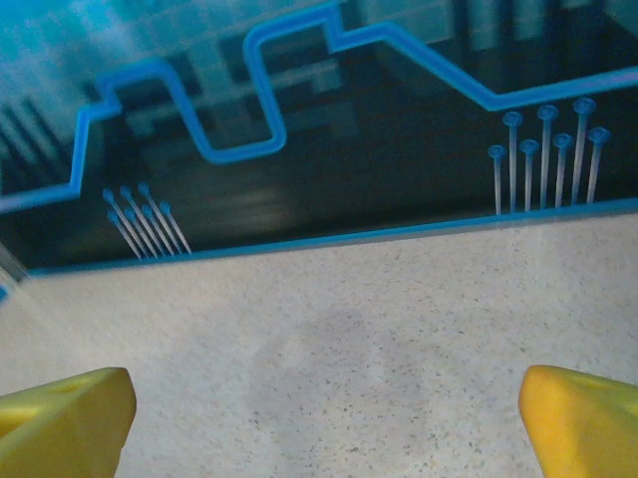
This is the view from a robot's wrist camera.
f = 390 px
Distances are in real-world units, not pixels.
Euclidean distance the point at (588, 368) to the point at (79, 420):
38.7 cm
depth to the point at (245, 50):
46.2 cm
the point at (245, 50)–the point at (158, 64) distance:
12.0 cm
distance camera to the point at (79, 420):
7.5 cm
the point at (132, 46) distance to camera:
48.0 cm
